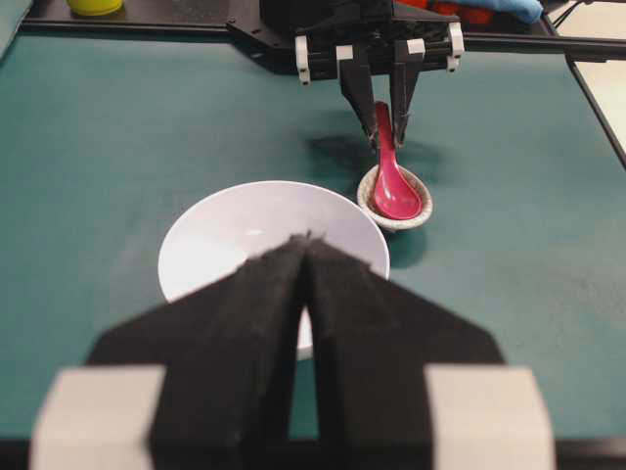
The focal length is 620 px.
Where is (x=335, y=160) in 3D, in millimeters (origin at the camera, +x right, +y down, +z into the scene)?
(31, -64, 565)

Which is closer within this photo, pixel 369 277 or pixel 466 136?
pixel 369 277

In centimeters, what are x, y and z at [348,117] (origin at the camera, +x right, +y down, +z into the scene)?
(4.6, -11.1, 61.3)

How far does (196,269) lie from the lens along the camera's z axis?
433 millimetres

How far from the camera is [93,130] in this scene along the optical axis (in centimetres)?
58.5

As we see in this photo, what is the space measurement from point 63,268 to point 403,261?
10.18 inches

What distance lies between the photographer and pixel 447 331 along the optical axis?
0.233 feet

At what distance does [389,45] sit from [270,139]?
0.150 m

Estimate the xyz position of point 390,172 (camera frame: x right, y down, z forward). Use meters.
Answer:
(0.070, -0.046, 0.493)

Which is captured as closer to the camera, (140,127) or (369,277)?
(369,277)

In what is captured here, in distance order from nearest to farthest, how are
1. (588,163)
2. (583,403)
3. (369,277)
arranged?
(369,277) < (583,403) < (588,163)

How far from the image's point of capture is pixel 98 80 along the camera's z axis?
644 millimetres

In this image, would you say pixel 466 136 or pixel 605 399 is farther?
pixel 466 136

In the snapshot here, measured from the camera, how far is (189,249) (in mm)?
433

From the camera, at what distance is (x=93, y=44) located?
69.3 cm

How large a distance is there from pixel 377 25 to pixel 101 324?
30.3cm

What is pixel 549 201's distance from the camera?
532mm

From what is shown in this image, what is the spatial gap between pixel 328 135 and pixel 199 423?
1.786ft

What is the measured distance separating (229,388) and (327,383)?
0.59 inches

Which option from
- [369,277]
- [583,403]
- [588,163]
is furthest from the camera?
[588,163]

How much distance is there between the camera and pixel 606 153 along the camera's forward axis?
58.2cm

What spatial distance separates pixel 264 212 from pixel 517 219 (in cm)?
21.2

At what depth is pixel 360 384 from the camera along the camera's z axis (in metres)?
0.061
